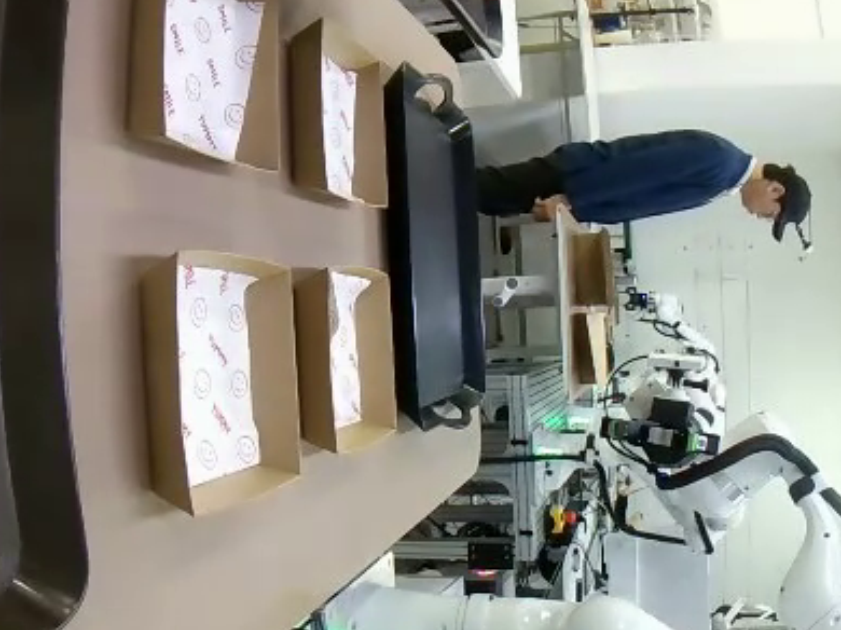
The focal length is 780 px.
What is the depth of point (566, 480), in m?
2.79
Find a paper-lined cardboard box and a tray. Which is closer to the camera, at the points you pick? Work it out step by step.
Paper-lined cardboard box: pixel (315, 305), depth ≈ 58.2 cm
Tray: pixel (434, 236), depth ≈ 91.9 cm
Depths: 58.2 < 91.9
Closer: paper-lined cardboard box
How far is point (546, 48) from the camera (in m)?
4.01
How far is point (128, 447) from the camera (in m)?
0.40
